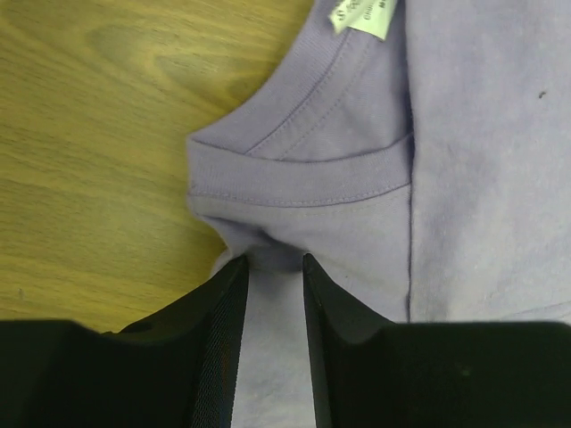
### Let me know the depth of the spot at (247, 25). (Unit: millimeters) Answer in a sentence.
Its depth is about 125 mm.

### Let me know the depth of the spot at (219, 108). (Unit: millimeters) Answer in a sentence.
Its depth is about 132 mm.

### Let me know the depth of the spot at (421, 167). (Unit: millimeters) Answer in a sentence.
Its depth is about 142 mm.

